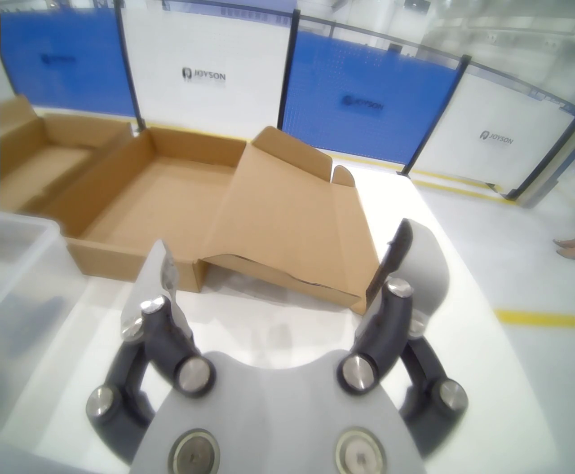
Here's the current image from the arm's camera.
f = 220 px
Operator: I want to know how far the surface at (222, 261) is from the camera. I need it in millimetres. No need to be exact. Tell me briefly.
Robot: Estimated at 237 mm.
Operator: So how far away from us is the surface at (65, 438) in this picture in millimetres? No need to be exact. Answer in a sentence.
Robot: Its depth is about 166 mm.
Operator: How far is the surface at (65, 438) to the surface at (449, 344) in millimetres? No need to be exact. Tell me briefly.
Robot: Approximately 441 mm.
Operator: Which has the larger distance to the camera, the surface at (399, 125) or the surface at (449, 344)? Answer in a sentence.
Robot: I'd go with the surface at (399, 125).
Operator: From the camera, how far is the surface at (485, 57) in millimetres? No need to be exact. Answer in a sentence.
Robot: The surface at (485, 57) sits about 1707 mm away.
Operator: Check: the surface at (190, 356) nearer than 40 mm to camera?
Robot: no
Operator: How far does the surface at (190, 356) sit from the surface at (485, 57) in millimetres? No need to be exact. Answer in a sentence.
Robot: I get 2962 mm.
